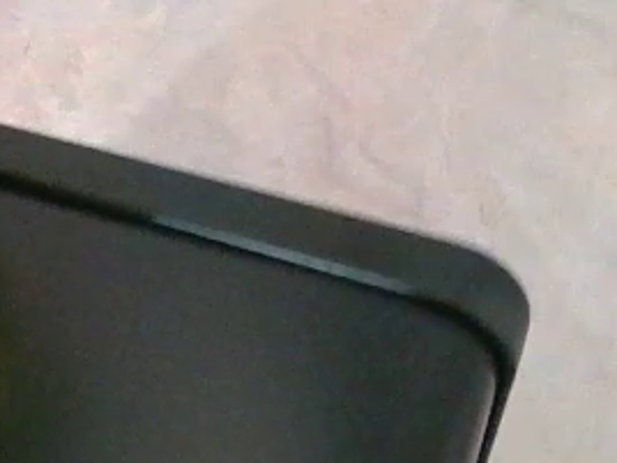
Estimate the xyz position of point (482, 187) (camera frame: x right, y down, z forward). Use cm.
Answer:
(8.4, -2.1, 46.2)

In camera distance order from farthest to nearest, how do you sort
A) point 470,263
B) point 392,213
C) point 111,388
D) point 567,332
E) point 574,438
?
point 392,213
point 567,332
point 574,438
point 470,263
point 111,388

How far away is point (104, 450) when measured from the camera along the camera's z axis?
0.415 ft

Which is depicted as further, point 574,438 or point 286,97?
point 286,97

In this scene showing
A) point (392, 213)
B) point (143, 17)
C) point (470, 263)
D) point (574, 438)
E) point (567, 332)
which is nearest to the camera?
point (470, 263)

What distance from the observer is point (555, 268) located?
0.421m

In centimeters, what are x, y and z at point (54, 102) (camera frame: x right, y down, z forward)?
(-14.5, -7.3, 50.3)

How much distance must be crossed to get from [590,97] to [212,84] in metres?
0.210

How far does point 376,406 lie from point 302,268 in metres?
0.030

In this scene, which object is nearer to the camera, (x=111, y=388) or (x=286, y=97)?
(x=111, y=388)

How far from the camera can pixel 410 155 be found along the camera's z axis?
18.89 inches

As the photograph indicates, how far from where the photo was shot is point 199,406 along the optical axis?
133mm

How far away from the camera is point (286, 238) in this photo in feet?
0.515

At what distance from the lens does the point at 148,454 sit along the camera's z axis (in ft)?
0.415

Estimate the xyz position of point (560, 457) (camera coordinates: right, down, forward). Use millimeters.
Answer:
(91, 83, 344)

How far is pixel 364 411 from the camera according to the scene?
0.442ft

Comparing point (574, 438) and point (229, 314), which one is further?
point (574, 438)

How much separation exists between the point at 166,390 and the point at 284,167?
0.338 metres

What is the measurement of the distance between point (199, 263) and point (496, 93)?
401 millimetres

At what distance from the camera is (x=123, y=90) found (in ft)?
1.688

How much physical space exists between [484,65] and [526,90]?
0.033 m

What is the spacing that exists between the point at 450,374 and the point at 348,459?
0.074 feet

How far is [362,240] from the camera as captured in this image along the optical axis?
0.158m
